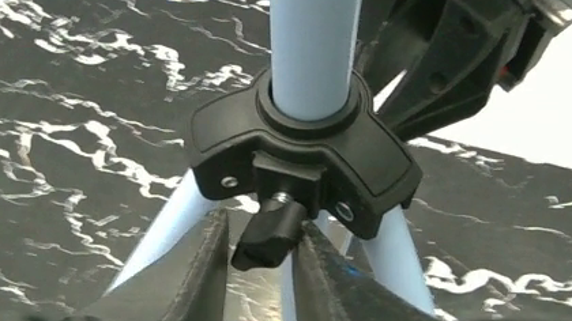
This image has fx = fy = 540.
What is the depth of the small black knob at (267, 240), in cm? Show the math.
Real size ≈ 2.0 cm
Opposite edges: (252, 268), (291, 199)
Size in the image = √((291 − 252)² + (268 − 199)²) = 79 px
Distance from the camera = focal length × real size ÷ size in the image = 540 × 2.0 ÷ 79 = 13.7 cm
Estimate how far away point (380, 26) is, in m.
0.22
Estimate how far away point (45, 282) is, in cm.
41.1
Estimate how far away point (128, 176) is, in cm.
46.0
